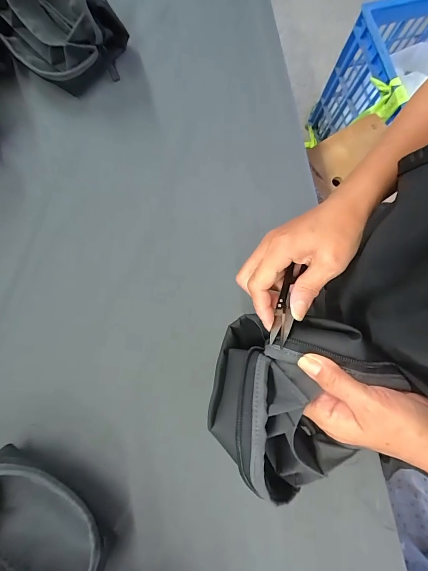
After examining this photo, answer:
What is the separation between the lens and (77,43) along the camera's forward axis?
15.38 inches

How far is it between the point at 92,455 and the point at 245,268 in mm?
308

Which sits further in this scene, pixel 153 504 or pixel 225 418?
pixel 153 504

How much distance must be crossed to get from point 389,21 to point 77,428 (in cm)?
123.0

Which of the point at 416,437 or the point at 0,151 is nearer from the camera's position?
the point at 416,437

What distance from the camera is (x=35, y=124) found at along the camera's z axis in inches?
17.37

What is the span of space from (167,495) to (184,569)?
72mm

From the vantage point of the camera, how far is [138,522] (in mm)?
378

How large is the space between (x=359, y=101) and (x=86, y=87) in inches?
34.87

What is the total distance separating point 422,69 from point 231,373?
1.30 m

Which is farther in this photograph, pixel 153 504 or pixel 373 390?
pixel 153 504

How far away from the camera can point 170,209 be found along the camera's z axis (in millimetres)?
506

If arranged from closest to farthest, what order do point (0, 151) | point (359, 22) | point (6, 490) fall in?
point (6, 490), point (0, 151), point (359, 22)

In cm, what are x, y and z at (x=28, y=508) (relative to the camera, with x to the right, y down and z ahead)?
(-21.0, 24.8, 36.6)

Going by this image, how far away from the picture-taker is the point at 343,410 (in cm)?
23.5

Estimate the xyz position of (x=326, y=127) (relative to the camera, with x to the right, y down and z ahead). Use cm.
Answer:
(44.6, -63.6, 120.4)

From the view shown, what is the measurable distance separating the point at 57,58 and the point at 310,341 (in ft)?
1.63

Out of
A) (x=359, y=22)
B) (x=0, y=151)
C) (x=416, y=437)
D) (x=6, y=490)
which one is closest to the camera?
(x=416, y=437)

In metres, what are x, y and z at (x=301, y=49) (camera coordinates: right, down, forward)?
(0.386, -1.043, 1.295)

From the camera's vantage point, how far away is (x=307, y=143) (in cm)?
127.9

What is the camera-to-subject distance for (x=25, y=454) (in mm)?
369

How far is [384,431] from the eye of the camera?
21.6cm

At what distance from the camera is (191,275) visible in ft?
1.78
